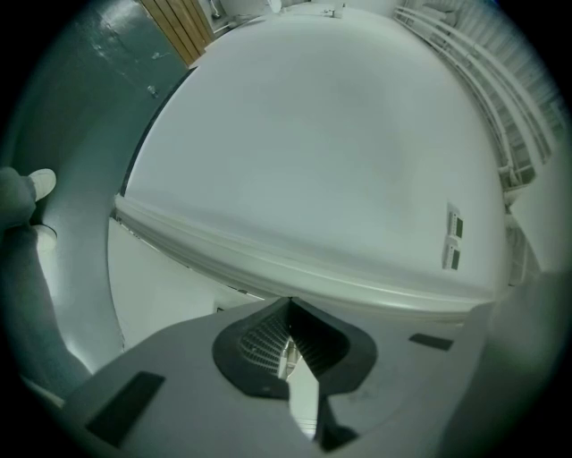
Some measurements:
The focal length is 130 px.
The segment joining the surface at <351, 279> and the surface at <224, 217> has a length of 36.5 cm.
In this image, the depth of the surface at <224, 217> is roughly 34.9 cm.
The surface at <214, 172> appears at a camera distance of 35.8 cm.
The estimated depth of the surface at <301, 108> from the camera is 33.6 cm.
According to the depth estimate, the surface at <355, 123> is 32.0 cm from the camera.
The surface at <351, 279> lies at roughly 29.8 cm from the camera.
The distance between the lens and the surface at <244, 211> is 34.4 cm.
